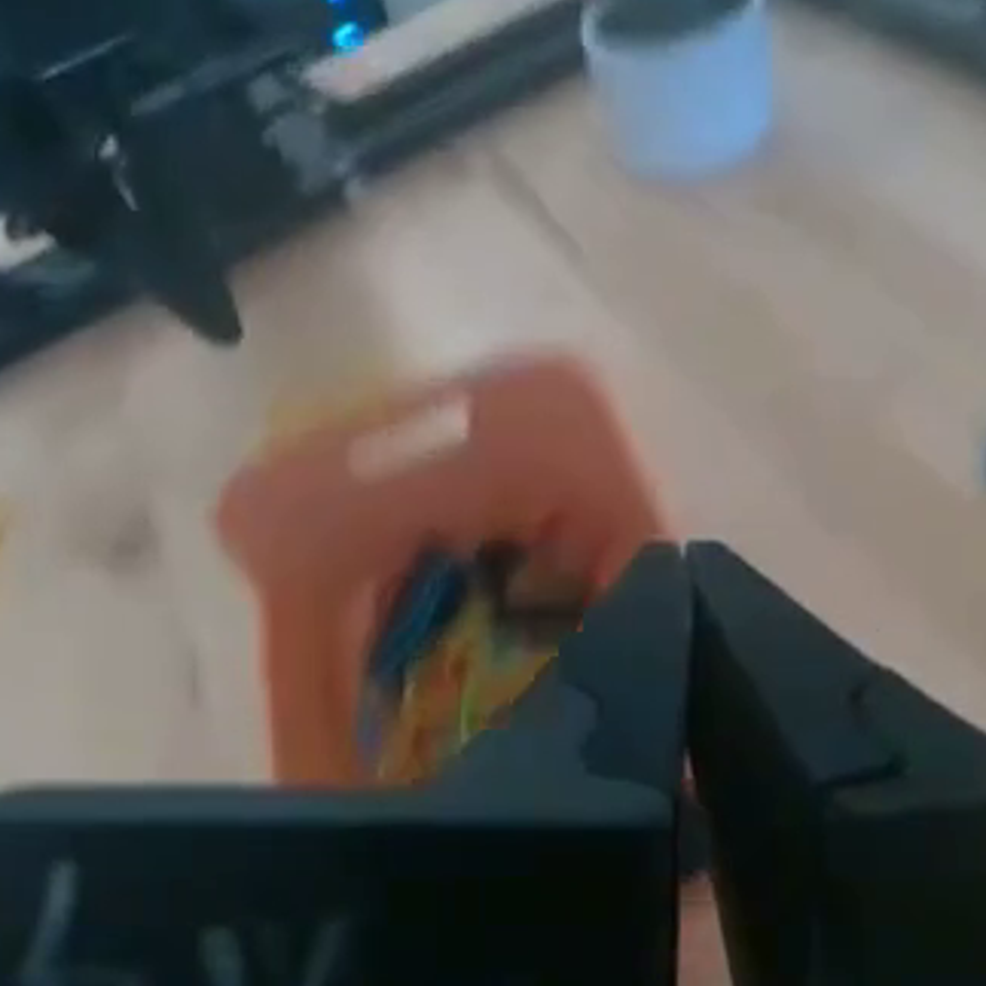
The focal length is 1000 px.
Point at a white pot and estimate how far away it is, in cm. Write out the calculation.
Position in the image: (682, 87)
Endpoints: (595, 94), (770, 69)
Size in the image = sqrt((770 - 595)^2 + (94 - 69)^2) = 177 px
True size ≈ 9.5 cm
Depth = focal length * true size / size in the image = 1000 * 9.5 / 177 = 53.7 cm
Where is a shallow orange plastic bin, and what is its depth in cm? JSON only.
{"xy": [493, 459], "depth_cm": 36.0}
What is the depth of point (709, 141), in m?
0.535
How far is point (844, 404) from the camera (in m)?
0.413
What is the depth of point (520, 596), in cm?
35.9
